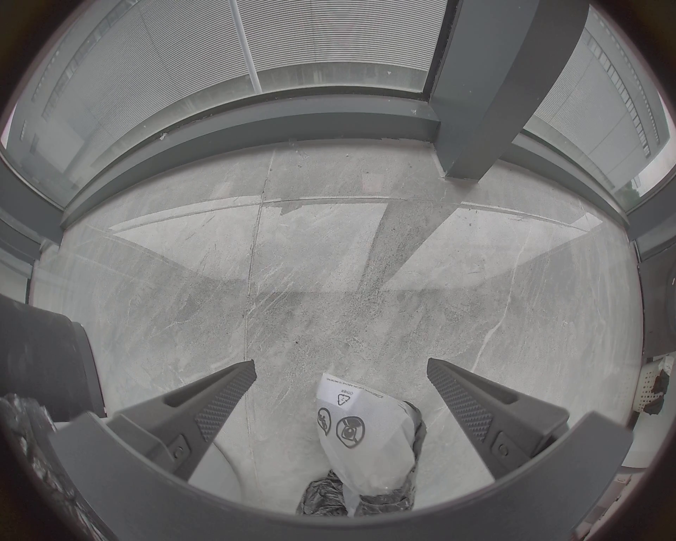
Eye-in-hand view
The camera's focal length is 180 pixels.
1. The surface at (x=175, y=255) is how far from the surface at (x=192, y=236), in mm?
37 millimetres
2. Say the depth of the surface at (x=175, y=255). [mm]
202 millimetres
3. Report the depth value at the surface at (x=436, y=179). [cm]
22.2 centimetres
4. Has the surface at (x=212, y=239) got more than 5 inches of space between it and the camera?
Yes
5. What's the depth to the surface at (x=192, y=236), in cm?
20.8 centimetres
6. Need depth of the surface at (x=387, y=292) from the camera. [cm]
18.7 centimetres
